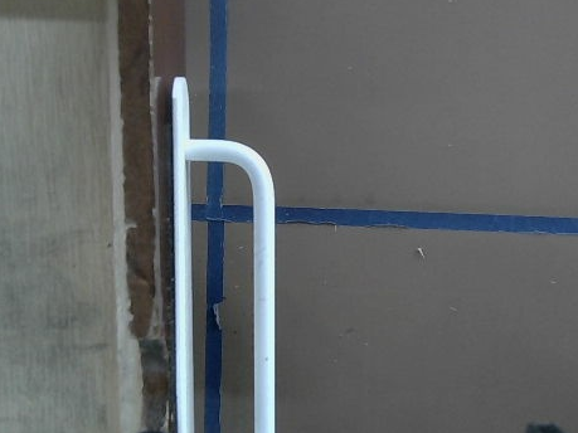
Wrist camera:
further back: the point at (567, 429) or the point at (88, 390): The point at (567, 429).
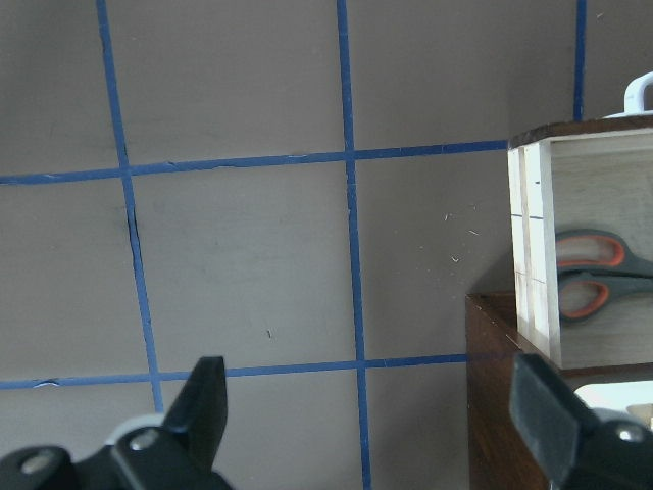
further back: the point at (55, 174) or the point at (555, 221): The point at (55, 174).
